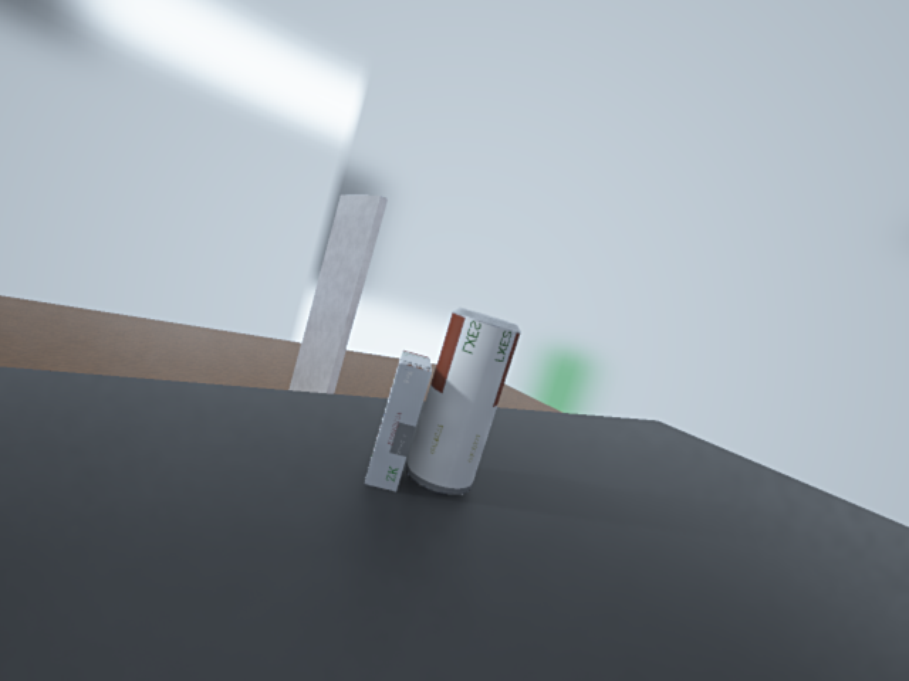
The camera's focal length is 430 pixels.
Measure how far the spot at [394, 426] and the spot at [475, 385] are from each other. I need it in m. 0.06 m
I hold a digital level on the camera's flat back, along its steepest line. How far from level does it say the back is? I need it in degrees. 84°
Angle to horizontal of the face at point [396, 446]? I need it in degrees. 90°
